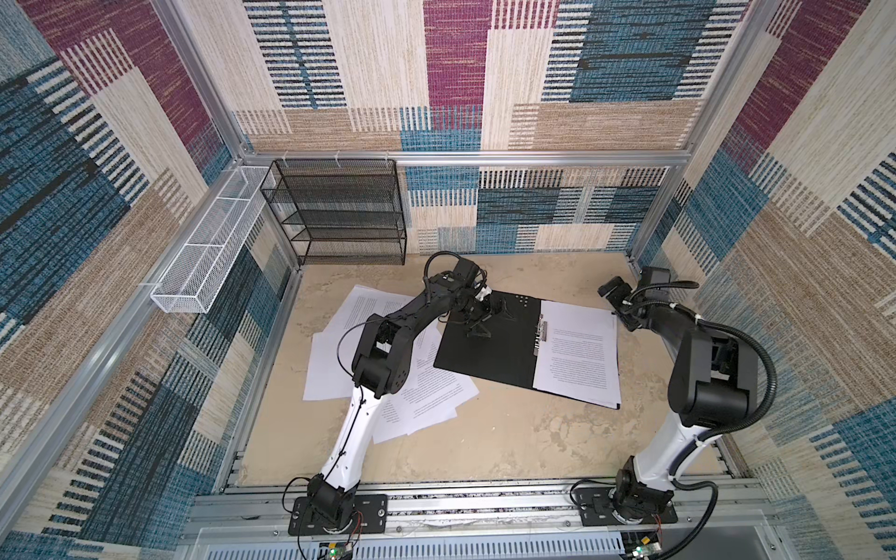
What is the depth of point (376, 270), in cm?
120.0
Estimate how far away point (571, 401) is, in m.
0.90
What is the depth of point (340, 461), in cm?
64.6
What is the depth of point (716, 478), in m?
0.81
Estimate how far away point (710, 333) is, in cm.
54.9
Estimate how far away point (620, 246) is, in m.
1.26
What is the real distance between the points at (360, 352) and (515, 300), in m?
0.60
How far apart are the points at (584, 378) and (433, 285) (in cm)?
48.7
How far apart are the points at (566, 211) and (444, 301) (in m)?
0.62
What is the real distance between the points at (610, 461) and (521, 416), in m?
0.22
